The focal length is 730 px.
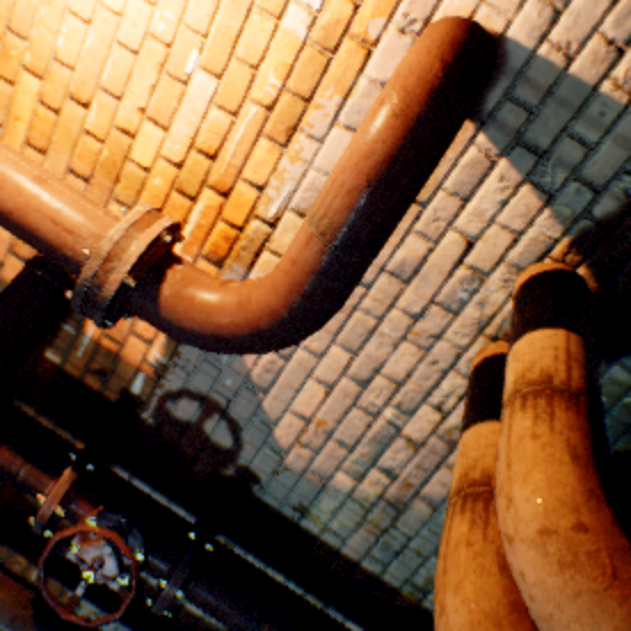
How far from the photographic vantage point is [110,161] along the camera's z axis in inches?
96.3

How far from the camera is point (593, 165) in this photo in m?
1.92

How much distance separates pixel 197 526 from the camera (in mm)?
2801

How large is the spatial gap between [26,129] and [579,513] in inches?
83.1

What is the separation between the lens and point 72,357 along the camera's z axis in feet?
9.52

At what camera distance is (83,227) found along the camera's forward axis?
6.98 ft

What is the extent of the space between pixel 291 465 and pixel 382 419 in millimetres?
426

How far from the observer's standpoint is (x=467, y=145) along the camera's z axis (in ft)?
6.59

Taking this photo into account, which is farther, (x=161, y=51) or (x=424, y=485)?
(x=424, y=485)

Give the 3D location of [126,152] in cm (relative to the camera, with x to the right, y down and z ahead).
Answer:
(-63, -56, 240)

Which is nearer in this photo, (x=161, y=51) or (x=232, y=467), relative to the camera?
(x=161, y=51)

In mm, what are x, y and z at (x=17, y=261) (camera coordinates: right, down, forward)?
(-1121, -217, 2770)

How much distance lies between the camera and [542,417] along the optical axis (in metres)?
1.51

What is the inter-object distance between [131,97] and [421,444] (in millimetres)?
1540

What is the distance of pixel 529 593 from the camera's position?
1.32 meters

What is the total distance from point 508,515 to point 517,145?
1019mm

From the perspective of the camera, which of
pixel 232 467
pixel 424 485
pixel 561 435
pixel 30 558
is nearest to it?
pixel 561 435

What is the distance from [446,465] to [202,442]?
929 millimetres

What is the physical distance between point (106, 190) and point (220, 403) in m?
0.89

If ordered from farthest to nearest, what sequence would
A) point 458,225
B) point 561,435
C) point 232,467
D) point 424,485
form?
point 232,467 → point 424,485 → point 458,225 → point 561,435

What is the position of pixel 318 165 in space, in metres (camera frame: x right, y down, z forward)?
(0.01, -0.47, 2.21)

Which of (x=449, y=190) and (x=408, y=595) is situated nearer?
(x=449, y=190)

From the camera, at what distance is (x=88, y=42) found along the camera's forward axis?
7.34 ft
